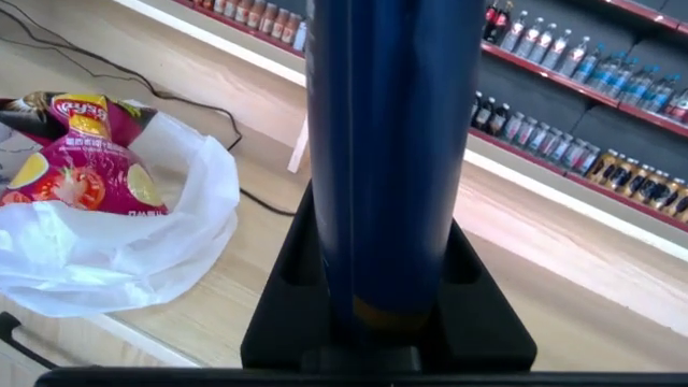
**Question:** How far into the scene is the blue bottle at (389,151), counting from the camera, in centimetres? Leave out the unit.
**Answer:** 5.3

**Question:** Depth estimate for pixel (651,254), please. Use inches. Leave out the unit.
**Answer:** 24.9

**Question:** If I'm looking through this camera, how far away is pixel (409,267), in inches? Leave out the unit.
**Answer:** 2.5

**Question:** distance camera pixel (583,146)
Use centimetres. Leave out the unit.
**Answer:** 187.4

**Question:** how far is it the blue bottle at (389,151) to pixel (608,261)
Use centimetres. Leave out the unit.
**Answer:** 79.8

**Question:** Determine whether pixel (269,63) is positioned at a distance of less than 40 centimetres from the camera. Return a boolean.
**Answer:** False

